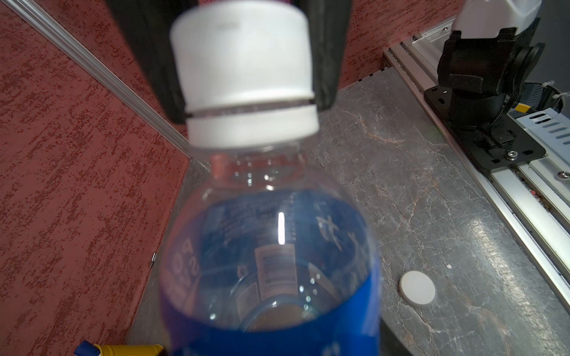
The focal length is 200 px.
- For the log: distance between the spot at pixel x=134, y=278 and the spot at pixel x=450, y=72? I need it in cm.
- Around 76 cm
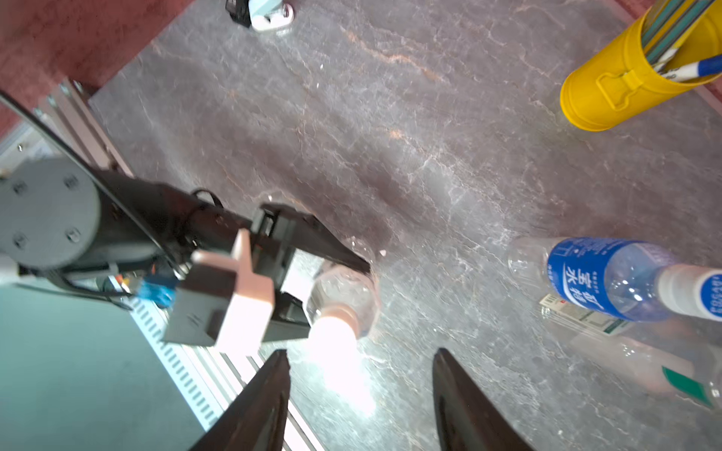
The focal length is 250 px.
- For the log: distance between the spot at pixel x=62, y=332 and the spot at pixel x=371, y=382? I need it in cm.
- Around 50 cm
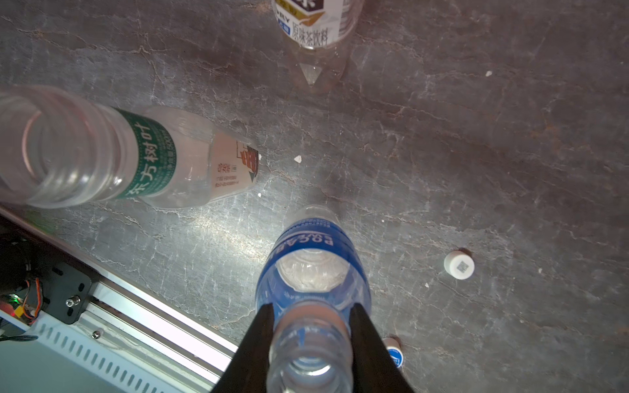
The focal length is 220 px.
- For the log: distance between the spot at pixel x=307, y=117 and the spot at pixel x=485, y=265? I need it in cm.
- Around 28 cm
